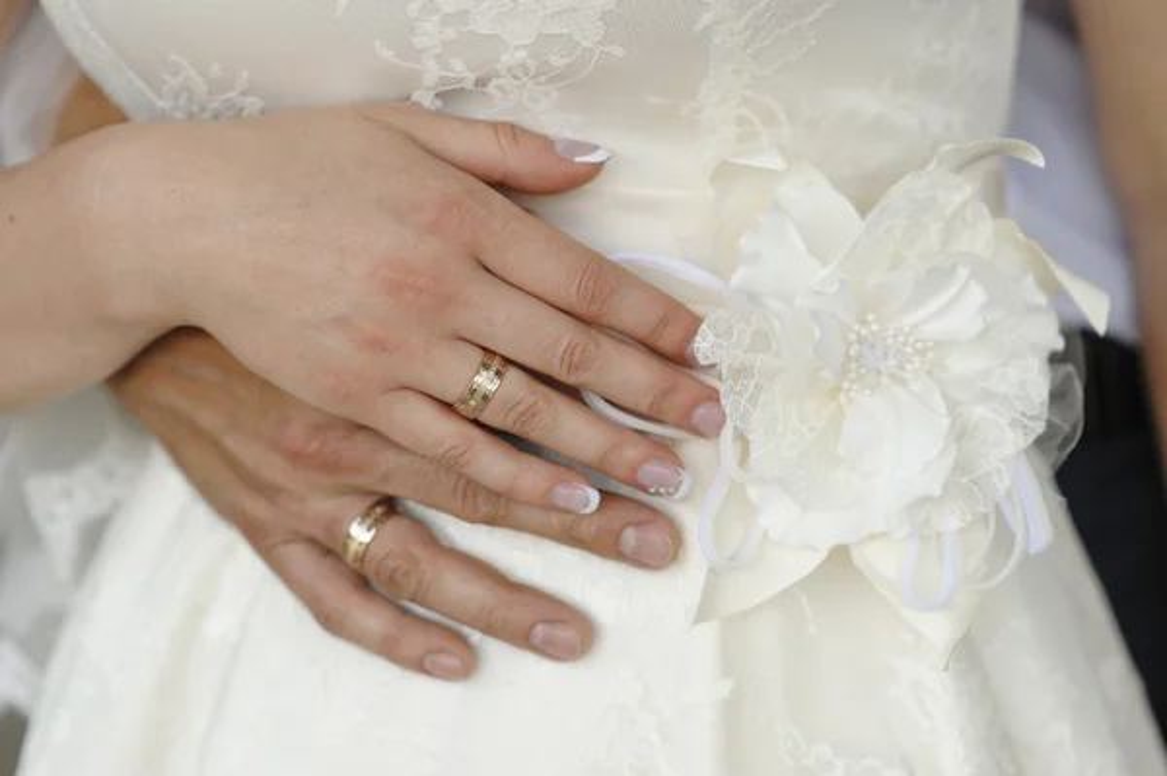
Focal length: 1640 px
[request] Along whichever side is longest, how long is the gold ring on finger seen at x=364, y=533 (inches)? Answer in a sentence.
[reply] It comes to about 0.9 in.
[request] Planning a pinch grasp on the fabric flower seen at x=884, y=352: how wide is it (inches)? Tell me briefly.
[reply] Looks like 4.2 in.
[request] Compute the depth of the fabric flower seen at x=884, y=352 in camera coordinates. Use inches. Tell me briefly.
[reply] About 16.5 in from the camera.
